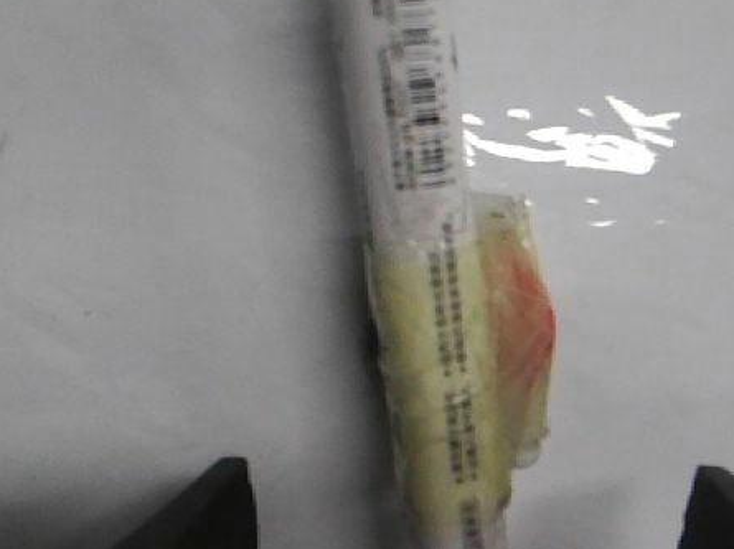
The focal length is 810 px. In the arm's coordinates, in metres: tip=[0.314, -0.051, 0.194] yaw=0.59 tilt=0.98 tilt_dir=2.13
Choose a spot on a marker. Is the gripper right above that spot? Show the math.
Marker: at (456, 457)
Spot straight below the gripper: (465, 539)
Offset right in the image ≈ -0.002 m
Offset up in the image ≈ 0.009 m
Image right, in the arm's axes = (cos(yaw), sin(yaw)) = (cos(0.59), sin(0.59)) = (0.831, 0.556)
Image up, in the arm's axes = (-sin(yaw), cos(yaw)) = (-0.556, 0.831)
Move = offset right × image right + offset up × image up = -0.002 × (0.831, 0.556) + 0.009 × (-0.556, 0.831) = (-0.007, 0.006) m
Target = tip + move = (0.314, -0.051) + (-0.007, 0.006) = (0.307, -0.045) m
Length of the move = √((-0.007)² + 0.006²) = 0.009 m
Lined up (within 0.02 m)? 0.009 < 0.02, so yes
